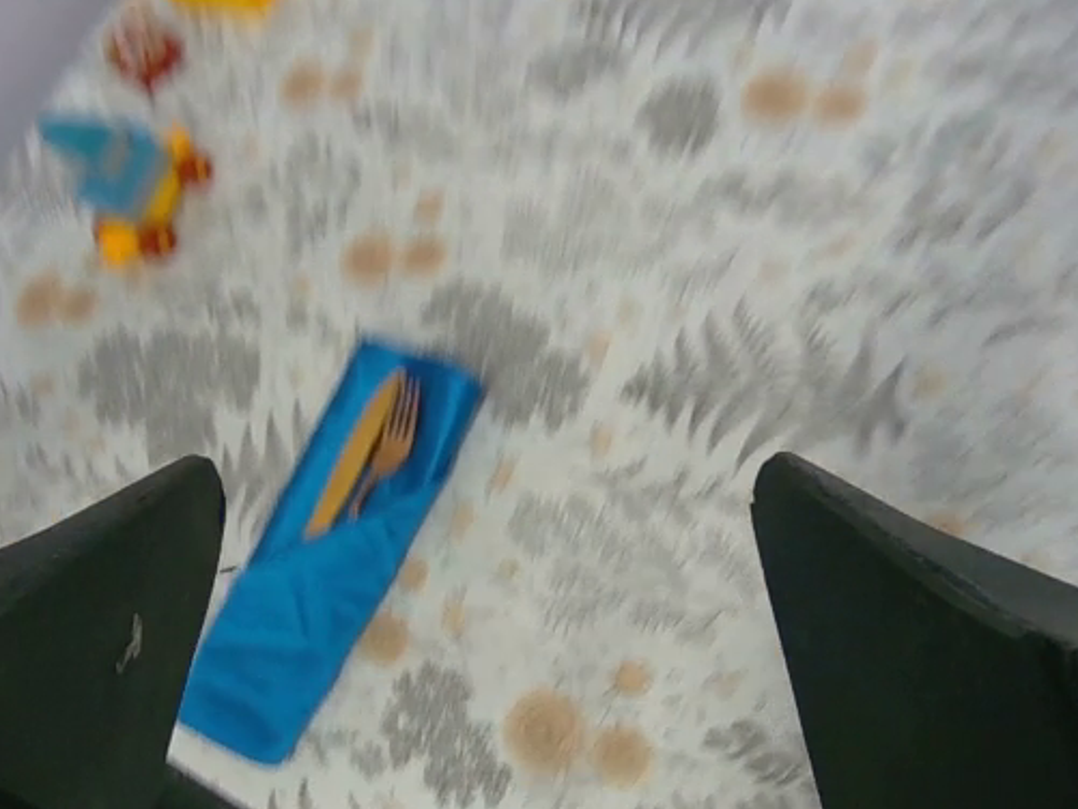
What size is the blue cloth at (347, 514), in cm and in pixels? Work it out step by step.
Physical span ≈ 24.8 cm
Endpoints: (225, 745), (430, 359)
Apparent span = √((430 − 225)² + (745 − 359)²) = 437 px
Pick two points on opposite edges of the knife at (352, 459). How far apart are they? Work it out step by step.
Physical span ≈ 11.3 cm
Endpoints: (313, 537), (397, 370)
Apparent span = √((397 − 313)² + (537 − 370)²) = 187 px
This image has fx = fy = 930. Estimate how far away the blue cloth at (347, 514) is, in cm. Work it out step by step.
Depth = focal length × physical span / apparent span = 930 × 24.8 / 437 = 52.8 cm
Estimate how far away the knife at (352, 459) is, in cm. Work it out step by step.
Depth = focal length × physical span / apparent span = 930 × 11.3 / 187 = 56.2 cm
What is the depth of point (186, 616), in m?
0.131
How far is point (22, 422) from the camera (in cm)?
67.9
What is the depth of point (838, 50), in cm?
59.8
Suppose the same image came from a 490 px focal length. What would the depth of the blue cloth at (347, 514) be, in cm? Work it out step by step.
Depth = focal length × physical span / apparent span = 490 × 24.8 / 437 = 27.8 cm
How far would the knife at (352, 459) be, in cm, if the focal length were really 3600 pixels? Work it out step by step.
Depth = focal length × physical span / apparent span = 3600 × 11.3 / 187 = 217.5 cm
